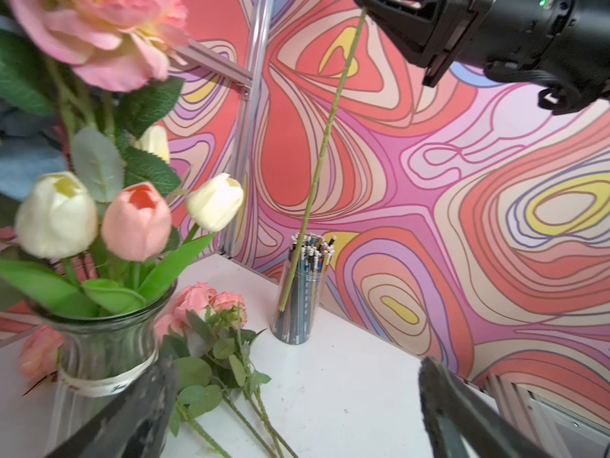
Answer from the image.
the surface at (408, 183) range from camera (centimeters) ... 56.8
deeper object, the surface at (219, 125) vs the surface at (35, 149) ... surface at (219, 125)
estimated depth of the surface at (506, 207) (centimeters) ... 50.9
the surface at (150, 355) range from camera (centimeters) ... 22.4
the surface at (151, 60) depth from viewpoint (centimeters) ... 11.8
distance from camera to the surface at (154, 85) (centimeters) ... 14.6
